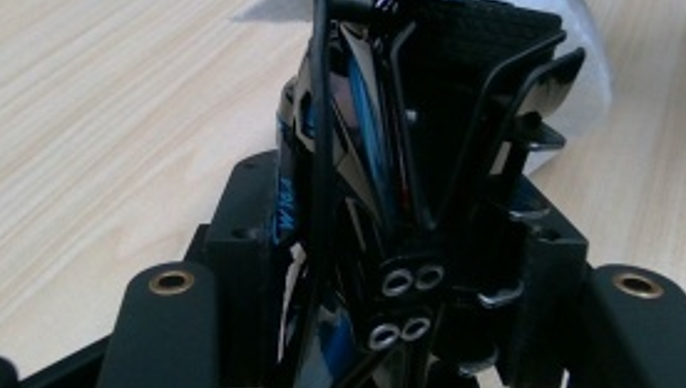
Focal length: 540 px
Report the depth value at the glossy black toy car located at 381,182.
It's 7.5 cm away.

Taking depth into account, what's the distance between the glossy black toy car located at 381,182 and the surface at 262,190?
It's about 2.3 cm.

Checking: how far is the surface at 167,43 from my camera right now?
Around 25.7 cm.

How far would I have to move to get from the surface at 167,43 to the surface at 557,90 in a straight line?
Looks like 22.1 cm.

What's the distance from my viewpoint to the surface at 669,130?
The depth is 20.2 cm.

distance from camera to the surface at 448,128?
I'd say 7.7 cm.

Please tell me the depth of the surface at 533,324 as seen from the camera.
Estimated at 7.8 cm.

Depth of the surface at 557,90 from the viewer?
About 7.8 cm.

